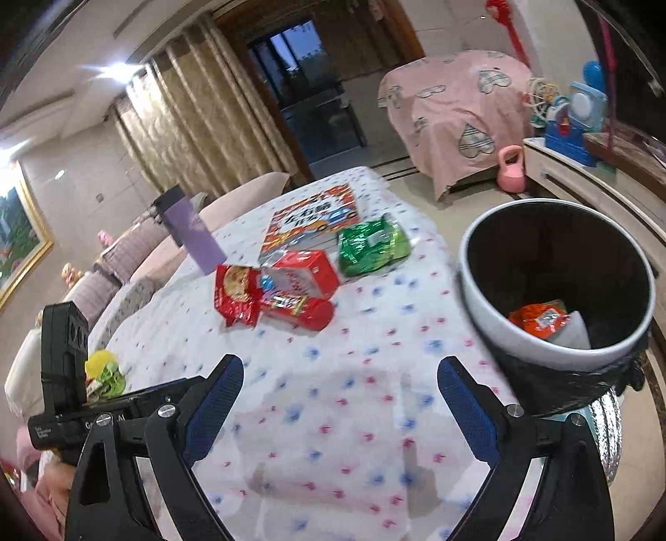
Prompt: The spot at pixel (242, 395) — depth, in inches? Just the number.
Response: 8.9

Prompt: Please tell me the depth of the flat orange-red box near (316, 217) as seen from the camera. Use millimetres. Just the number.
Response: 400

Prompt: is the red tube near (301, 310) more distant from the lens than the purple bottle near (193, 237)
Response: No.

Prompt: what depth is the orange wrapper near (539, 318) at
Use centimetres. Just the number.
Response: 21.1

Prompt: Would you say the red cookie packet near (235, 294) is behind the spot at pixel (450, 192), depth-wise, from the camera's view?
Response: No.

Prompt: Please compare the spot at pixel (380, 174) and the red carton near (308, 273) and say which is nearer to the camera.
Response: red carton near (308, 273)

